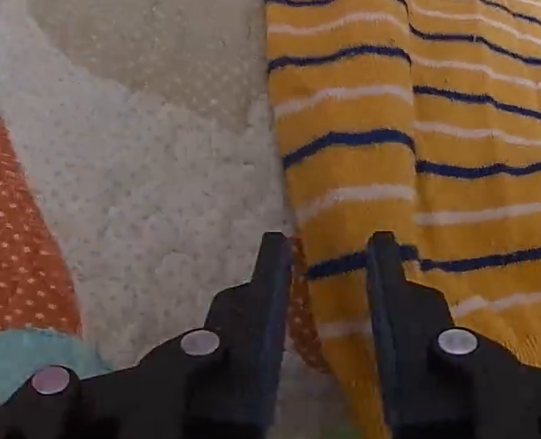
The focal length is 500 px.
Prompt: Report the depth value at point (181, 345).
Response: approximately 8.3 centimetres

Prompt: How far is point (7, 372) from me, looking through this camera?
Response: approximately 13.8 centimetres

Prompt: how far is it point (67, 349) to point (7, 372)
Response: approximately 2.3 centimetres

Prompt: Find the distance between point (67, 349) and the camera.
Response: approximately 14.9 centimetres

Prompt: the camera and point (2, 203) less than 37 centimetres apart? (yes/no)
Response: yes

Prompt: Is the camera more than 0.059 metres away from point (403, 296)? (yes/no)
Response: yes

